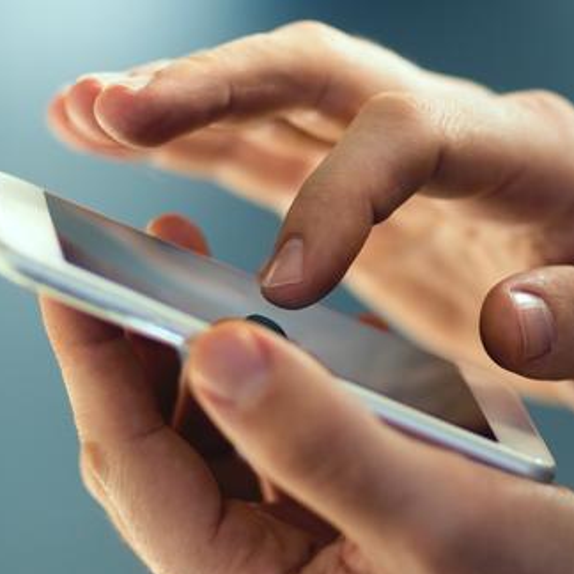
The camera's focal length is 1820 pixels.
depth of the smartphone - 15.2 inches
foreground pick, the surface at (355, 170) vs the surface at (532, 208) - the surface at (355, 170)
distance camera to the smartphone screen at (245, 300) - 15.2 inches
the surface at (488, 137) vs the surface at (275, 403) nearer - the surface at (275, 403)
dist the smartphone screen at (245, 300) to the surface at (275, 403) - 3.3 inches
